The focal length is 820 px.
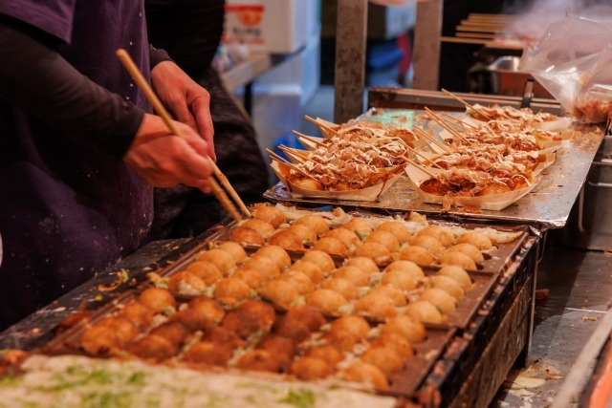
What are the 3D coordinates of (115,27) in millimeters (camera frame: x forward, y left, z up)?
(2824, 657, 609)

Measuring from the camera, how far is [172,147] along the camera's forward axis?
7.62 feet

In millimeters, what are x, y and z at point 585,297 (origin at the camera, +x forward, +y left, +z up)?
(3471, -1184, -397)

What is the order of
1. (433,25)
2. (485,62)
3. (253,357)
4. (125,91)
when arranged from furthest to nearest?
1. (485,62)
2. (433,25)
3. (125,91)
4. (253,357)

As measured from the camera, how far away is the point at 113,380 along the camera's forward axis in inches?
69.5

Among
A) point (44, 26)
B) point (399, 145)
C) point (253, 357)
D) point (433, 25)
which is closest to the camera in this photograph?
point (253, 357)

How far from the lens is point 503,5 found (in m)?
8.26

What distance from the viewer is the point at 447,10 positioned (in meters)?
8.49

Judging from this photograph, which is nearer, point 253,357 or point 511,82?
point 253,357

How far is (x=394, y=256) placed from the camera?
2.56m

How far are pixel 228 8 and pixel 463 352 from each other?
6.51 m

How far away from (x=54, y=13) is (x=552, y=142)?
2.45m

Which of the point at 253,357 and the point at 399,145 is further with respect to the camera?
the point at 399,145

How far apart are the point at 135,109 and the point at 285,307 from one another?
742 millimetres

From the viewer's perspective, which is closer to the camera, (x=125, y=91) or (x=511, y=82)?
(x=125, y=91)

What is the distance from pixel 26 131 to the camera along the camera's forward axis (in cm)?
272

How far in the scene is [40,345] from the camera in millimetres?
2002

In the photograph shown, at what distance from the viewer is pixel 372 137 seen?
3.68 m

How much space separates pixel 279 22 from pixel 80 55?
17.6 ft

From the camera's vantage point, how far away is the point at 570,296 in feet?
11.4

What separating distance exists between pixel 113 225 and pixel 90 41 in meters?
0.68

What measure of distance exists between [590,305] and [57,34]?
7.70ft

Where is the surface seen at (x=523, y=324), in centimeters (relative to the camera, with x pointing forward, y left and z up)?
(282, -75, -41)
